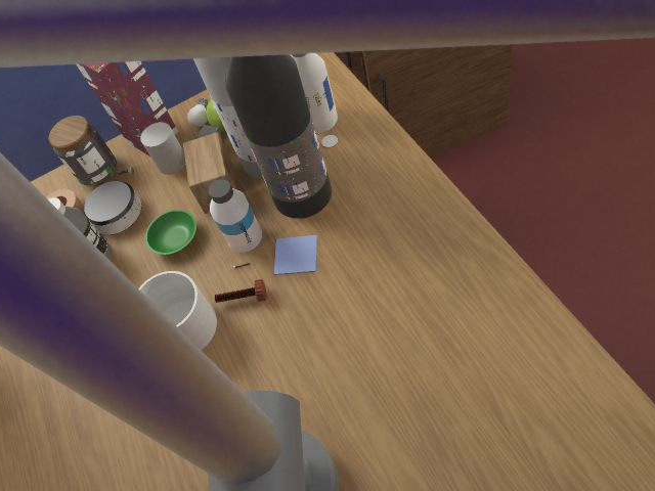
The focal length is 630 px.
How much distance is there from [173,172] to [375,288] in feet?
1.301

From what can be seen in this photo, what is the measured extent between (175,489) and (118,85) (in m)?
0.572

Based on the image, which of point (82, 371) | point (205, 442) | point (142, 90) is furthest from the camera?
point (142, 90)

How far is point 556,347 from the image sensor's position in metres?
0.745

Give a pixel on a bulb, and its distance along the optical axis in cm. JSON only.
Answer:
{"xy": [199, 114], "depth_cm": 103.1}

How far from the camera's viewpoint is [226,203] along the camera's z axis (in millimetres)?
822

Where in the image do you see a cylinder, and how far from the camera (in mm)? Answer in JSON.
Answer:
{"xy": [164, 147], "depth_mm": 962}

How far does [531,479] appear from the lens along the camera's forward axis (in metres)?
0.673

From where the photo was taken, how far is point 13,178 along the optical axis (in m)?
0.269

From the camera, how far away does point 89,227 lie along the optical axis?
88.6 cm

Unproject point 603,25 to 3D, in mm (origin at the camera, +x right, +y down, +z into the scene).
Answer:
(107, -85, 253)

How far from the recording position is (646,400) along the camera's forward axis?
2.285 feet

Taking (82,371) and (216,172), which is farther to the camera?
(216,172)

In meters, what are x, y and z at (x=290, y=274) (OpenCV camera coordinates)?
(-0.051, 0.040, 0.864)

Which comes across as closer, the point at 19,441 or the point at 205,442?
the point at 205,442

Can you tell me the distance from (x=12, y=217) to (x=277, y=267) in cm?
61.4

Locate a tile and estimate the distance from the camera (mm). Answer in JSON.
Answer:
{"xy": [296, 255], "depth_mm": 877}

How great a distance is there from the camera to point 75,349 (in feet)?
1.048

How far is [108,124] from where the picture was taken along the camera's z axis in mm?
1397

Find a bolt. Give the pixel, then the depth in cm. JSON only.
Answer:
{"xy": [245, 293], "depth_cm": 83.9}
